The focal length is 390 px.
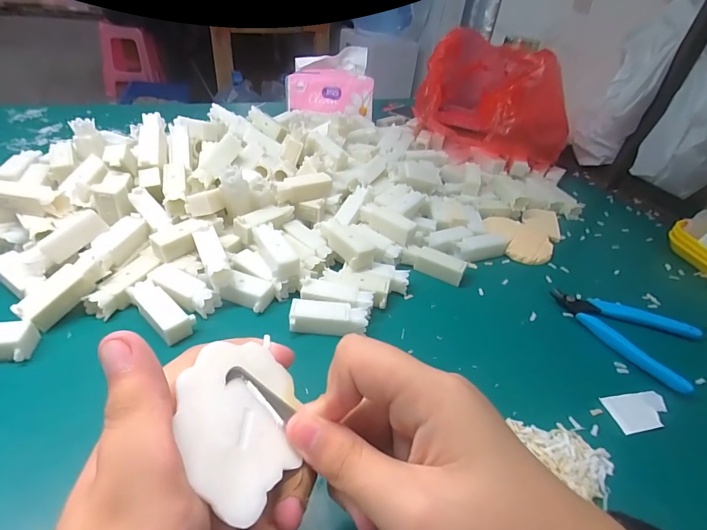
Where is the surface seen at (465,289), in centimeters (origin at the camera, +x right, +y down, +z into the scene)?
(10.8, 2.4, 37.0)

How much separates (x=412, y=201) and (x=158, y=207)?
25.4 centimetres

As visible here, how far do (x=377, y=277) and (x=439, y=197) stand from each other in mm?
185

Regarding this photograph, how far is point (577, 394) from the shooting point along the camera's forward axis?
0.947 ft

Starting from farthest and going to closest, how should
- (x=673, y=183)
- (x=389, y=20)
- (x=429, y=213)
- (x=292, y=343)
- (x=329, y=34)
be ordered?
(x=329, y=34) → (x=389, y=20) → (x=673, y=183) → (x=429, y=213) → (x=292, y=343)

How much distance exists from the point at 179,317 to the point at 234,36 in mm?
2240

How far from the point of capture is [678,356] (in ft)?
1.139

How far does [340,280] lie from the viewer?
0.339m

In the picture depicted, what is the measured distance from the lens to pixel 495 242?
40.5 cm

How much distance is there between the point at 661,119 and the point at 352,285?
19.97 inches

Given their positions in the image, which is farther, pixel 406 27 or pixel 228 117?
pixel 406 27

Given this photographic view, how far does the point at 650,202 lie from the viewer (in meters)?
0.548

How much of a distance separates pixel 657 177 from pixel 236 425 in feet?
2.088

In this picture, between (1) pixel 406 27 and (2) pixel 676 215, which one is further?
(1) pixel 406 27

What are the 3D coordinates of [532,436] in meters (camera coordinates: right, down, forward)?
(0.116, 0.112, 0.252)

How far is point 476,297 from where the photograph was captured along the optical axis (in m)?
0.363

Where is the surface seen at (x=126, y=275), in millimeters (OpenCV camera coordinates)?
(-186, 9, 317)

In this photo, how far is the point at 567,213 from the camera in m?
0.502

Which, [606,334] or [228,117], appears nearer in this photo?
[606,334]

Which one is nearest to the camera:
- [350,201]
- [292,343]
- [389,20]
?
[292,343]

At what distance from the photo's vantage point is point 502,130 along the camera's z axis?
514 mm

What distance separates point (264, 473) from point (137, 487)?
0.045 metres

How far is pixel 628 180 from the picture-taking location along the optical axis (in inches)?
22.49
